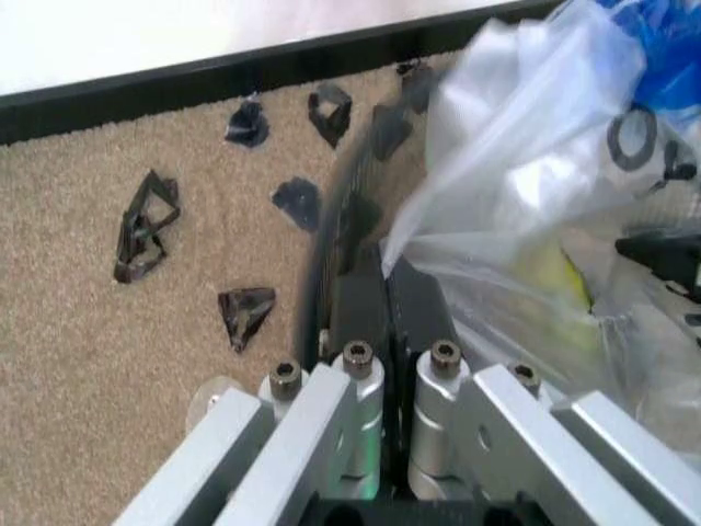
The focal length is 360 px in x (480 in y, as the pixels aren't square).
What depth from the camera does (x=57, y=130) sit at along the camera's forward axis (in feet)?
1.36

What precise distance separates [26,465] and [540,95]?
46.2cm

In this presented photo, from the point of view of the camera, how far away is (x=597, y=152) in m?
0.17

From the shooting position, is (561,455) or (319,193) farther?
(319,193)

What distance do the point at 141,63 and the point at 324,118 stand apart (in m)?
0.22

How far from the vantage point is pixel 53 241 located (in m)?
0.39

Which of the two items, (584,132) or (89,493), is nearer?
(584,132)

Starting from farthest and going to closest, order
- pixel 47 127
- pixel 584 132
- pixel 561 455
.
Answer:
pixel 47 127 > pixel 584 132 > pixel 561 455

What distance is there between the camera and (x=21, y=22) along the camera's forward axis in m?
0.33

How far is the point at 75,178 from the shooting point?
41.0cm

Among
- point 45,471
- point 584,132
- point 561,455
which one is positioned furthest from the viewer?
point 45,471

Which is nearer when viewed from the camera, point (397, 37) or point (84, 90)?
point (84, 90)

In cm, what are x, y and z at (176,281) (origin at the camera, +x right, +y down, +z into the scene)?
(-19.1, 1.2, 39.6)

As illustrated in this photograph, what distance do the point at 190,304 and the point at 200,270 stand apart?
0.03 m

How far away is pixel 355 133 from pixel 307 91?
0.263ft

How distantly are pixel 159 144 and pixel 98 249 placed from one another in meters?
0.12

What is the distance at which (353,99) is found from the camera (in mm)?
495

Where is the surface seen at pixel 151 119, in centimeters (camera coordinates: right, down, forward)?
(-24.5, -13.8, 44.3)

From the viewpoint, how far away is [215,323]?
390 millimetres

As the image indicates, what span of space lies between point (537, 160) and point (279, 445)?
0.15 meters

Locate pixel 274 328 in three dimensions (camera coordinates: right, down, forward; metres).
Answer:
(-0.082, 0.051, 0.399)

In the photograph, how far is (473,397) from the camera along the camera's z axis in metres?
0.08

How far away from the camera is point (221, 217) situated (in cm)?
42.3
